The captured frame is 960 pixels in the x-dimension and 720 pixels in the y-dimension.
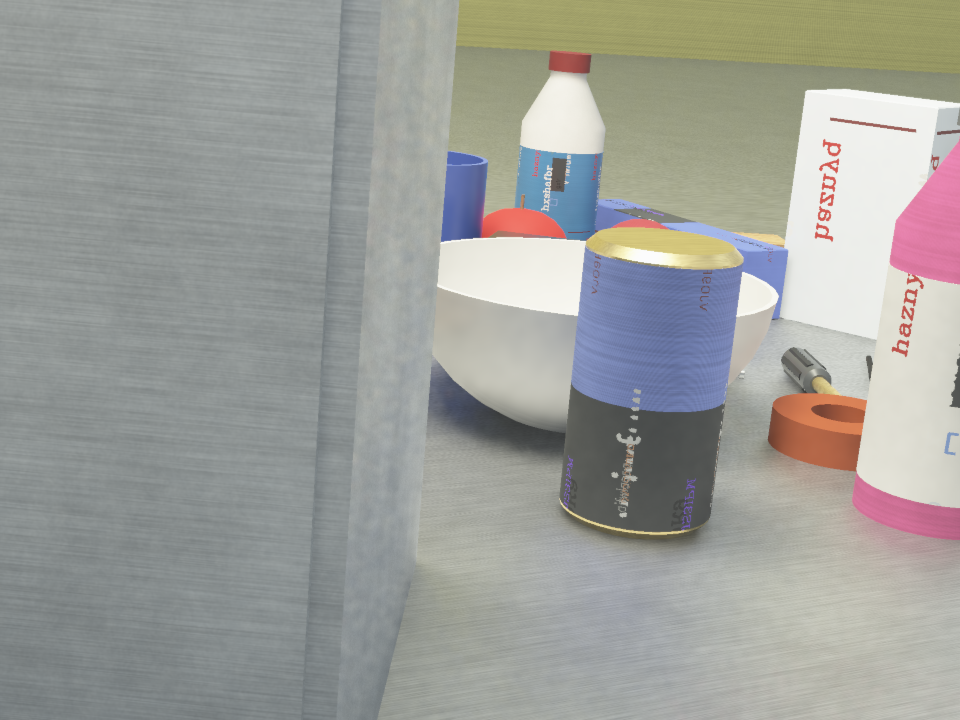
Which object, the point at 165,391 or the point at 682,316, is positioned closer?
the point at 165,391

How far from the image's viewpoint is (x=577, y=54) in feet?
3.46

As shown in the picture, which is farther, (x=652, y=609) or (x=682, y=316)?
(x=682, y=316)

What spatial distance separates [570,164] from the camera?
105.8cm

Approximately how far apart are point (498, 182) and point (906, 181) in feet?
2.19

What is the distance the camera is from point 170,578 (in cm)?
32.9

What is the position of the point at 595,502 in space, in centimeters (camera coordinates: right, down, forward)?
(4.8, 6.0, 62.1)

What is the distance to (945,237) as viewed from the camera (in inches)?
24.59

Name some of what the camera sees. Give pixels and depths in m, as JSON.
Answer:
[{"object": "can", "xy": [649, 381], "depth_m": 0.600}]

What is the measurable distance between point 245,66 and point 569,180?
77.4cm

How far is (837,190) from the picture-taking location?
101.5 centimetres

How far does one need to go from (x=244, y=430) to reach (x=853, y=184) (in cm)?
76.5

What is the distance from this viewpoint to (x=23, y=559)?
32.9cm

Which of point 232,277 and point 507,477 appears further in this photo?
point 507,477

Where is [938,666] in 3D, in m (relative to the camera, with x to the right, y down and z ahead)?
(0.163, 0.109, 0.527)

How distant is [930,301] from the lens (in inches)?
24.92

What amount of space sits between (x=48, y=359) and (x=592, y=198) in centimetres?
78.8

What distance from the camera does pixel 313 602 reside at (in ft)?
1.09
